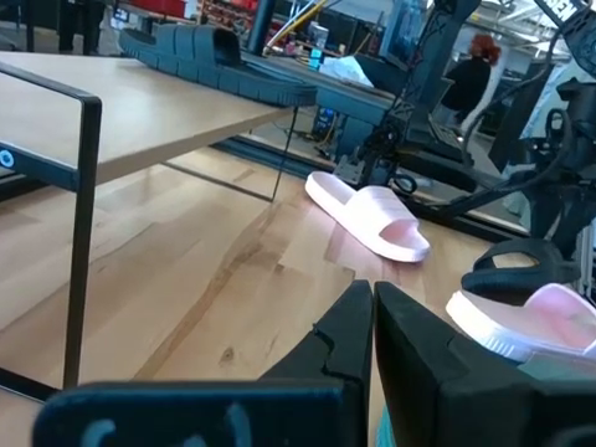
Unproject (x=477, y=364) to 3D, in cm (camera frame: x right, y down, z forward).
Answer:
(2.8, 2.2, 5.9)

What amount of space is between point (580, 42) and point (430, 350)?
54.5 cm

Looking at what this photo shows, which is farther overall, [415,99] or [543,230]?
[415,99]

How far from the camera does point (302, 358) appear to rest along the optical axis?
64mm

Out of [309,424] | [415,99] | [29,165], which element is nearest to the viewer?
[309,424]

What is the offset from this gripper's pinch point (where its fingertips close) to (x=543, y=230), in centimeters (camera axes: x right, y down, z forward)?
(29.0, -1.2, 37.2)

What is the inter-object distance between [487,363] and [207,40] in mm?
536

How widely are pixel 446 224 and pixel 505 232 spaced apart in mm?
116

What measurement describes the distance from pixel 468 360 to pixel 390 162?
0.72 m

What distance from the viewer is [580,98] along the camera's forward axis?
43.9 centimetres

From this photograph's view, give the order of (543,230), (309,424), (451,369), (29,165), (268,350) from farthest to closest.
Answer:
(543,230) > (268,350) > (29,165) > (451,369) > (309,424)

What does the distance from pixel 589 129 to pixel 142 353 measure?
511 millimetres

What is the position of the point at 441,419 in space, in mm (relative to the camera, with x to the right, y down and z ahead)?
(21, 28, 55)

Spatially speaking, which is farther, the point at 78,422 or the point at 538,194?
the point at 538,194

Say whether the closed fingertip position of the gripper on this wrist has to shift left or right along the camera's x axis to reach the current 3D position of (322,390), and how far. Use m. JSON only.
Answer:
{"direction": "left", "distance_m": 0.019}

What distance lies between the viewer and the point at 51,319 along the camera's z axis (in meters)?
0.32

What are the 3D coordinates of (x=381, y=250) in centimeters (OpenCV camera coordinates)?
(11.9, 3.8, 55.7)

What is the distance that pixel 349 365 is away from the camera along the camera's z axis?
0.200 ft

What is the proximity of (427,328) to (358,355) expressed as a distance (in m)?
0.02

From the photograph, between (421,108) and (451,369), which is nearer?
(451,369)

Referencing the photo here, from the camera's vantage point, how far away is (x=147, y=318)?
0.34 metres

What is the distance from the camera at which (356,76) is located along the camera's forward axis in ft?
4.22

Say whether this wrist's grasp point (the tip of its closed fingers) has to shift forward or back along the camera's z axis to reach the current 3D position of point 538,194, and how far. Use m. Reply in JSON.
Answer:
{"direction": "forward", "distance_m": 0.372}

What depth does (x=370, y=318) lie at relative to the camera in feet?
0.26

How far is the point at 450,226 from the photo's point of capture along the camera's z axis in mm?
744

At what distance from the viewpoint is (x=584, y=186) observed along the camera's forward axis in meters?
0.44

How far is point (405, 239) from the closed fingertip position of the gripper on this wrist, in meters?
0.49
